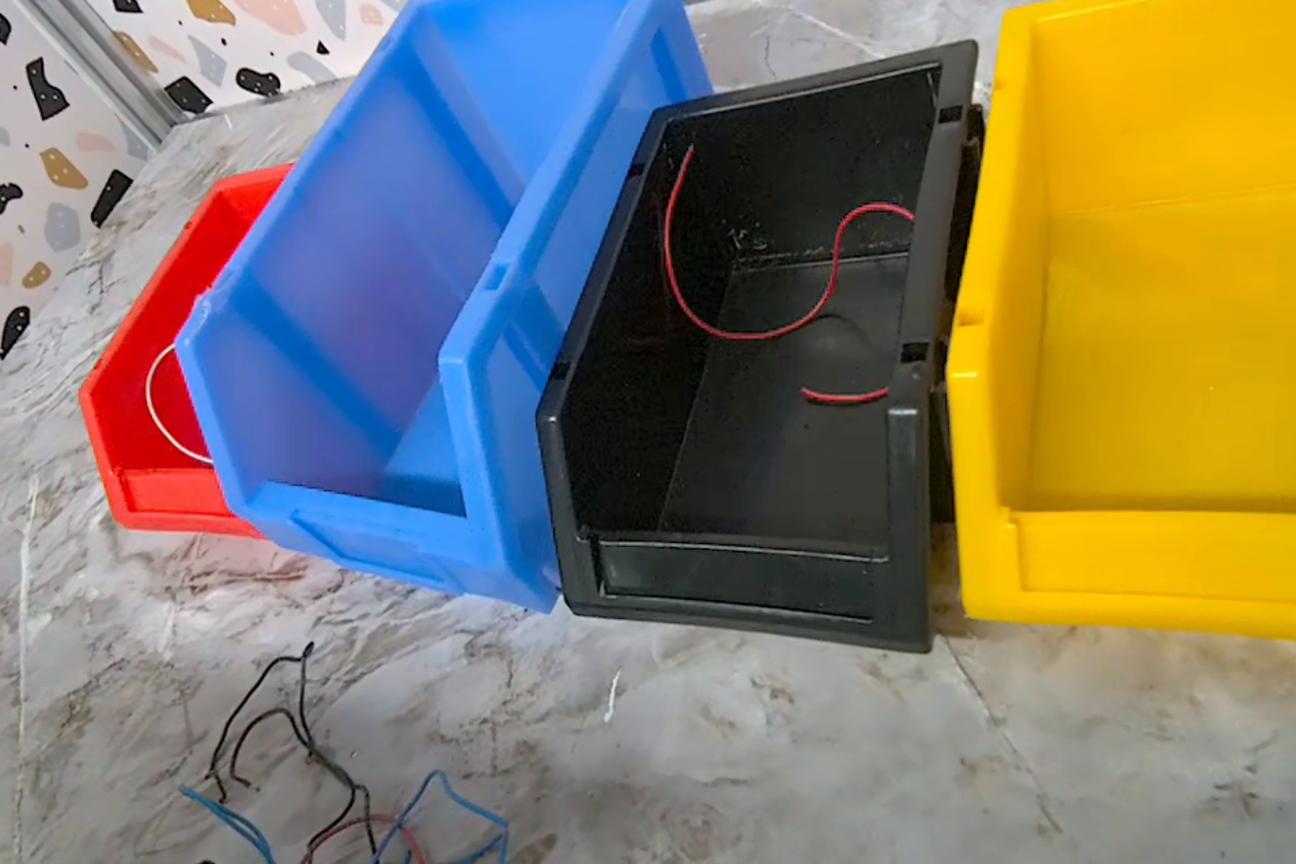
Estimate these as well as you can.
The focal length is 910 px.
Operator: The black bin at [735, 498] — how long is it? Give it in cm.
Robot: The overall length of the black bin at [735, 498] works out to 18.4 cm.
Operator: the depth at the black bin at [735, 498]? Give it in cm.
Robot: Measured from the camera, the black bin at [735, 498] is 34.0 cm away.
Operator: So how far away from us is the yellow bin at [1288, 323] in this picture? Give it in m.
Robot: The range from the camera to the yellow bin at [1288, 323] is 0.282 m.
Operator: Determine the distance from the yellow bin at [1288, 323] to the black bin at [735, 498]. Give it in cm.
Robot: The actual distance between the yellow bin at [1288, 323] and the black bin at [735, 498] is close to 18.0 cm.
